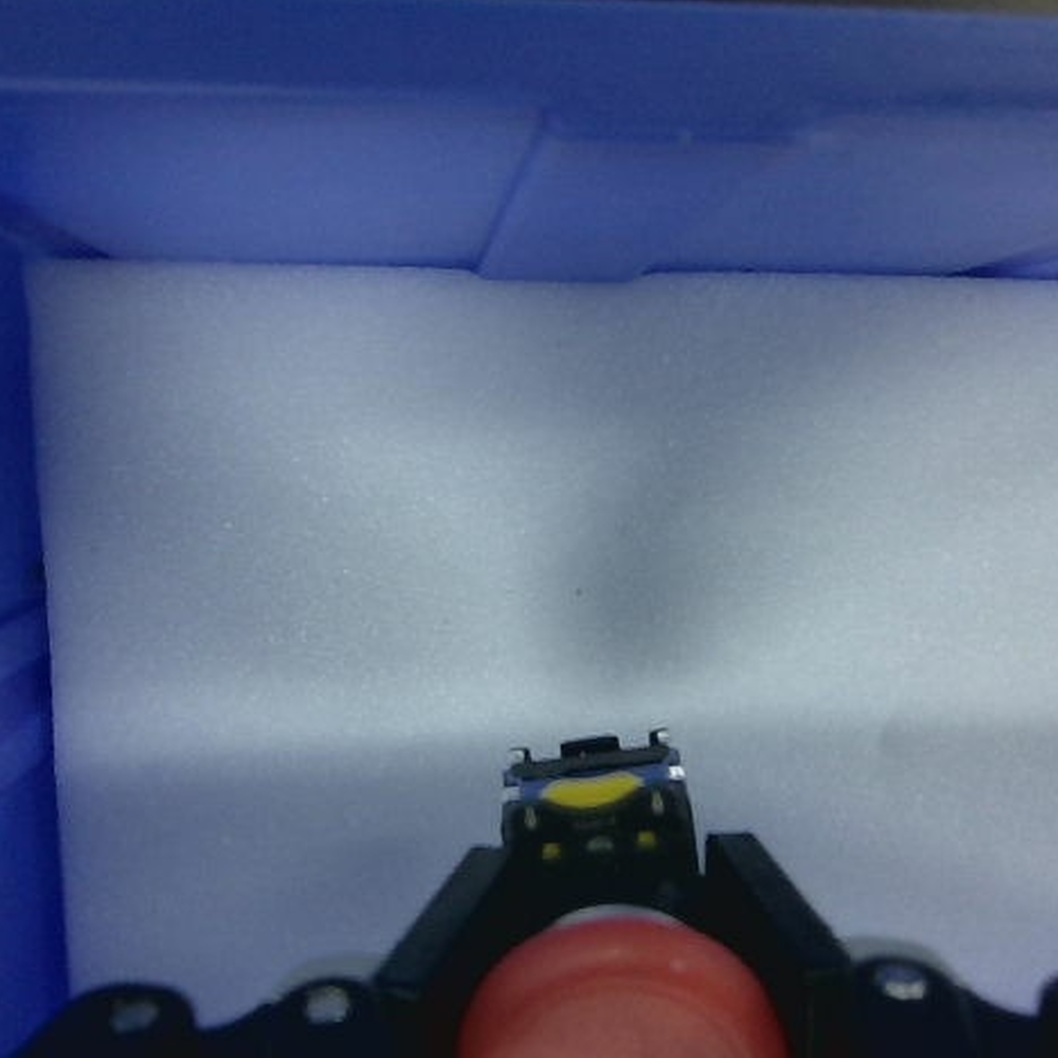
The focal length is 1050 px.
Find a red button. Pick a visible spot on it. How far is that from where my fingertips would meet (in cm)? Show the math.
Where the fingertips would meet: pixel (606, 894), depth ≈ 16.0 cm
Red button: pixel (606, 989), depth ≈ 11.1 cm
Ahead = object depth - fingertip depth = 11.1 - 16.0 = -4.9 cm
Right of the fingertips ≈ -0.4 cm
Down from the fingertips ≈ -0.8 cm
Distance = √(ahead² + right² + down²) = √((-4.9)² + (-0.4)² + (-0.8)²) = 5.0 cm
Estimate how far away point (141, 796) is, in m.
0.225
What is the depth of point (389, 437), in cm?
22.4
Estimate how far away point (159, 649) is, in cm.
22.3
